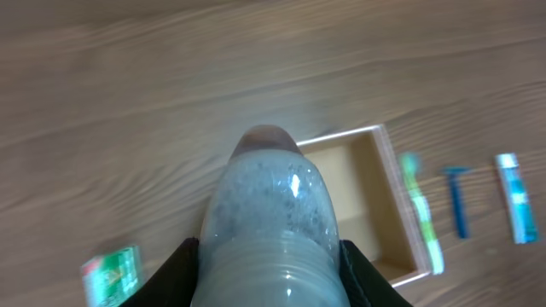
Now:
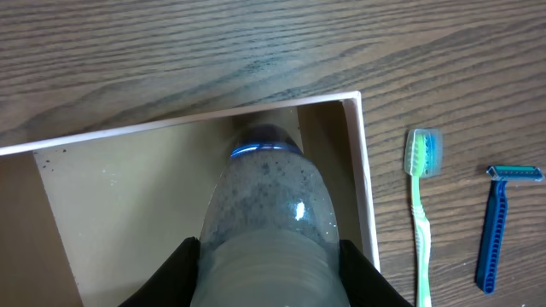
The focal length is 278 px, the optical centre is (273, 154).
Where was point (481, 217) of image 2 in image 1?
[449, 197]
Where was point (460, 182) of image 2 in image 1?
[432, 178]
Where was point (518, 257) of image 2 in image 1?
[477, 220]
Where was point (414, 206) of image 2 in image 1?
[411, 190]
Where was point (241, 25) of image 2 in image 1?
[320, 114]
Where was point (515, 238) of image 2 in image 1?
[471, 209]
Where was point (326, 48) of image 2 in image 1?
[356, 121]
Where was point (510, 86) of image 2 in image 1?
[443, 132]
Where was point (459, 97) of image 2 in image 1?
[420, 138]
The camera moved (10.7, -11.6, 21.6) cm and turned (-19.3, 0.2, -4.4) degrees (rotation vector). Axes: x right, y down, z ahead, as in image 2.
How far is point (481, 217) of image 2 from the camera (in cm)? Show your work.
In image 1: (449, 197)
Lens distortion: small
Corrected for the turn = (449, 197) rotated by (19.3, -0.2, 4.4) degrees = (447, 116)
Shift in y = 116 − 217 = -101 px
Pixels from centre = 116 − 154 = -38 px
Depth = (focal length × move down − pixels from centre × move ahead) / shift = (278 × (-11.6) − (-38) × 21.6) / (-101) = (-3224.8 − (-820.8)) / (-101) = -2404 / (-101) = 23.8 cm
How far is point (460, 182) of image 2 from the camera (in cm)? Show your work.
In image 1: (432, 178)
Lens distortion: small
Corrected for the turn = (432, 178) rotated by (19.3, -0.2, 4.4) degrees = (435, 96)
Shift in y = 96 − 182 = -86 px
Pixels from centre = 96 − 154 = -58 px
Depth = (focal length × move down − pixels from centre × move ahead) / shift = (278 × (-11.6) − (-58) × 21.6) / (-86) = (-3224.8 − (-1252.8)) / (-86) = -1972 / (-86) = 22.9 cm
